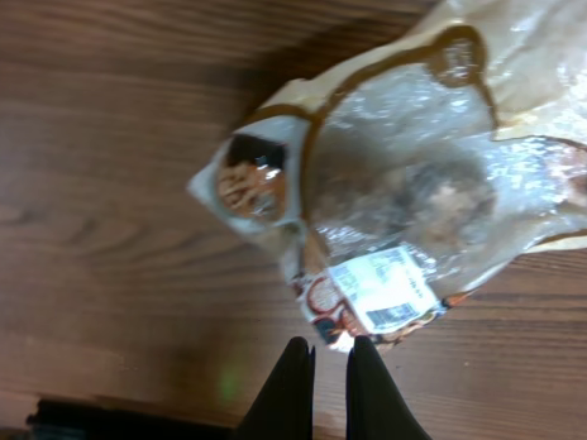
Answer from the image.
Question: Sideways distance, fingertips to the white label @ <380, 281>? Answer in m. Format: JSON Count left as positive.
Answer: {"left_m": -0.024}

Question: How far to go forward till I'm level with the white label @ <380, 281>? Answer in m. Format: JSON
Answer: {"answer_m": 0.077}

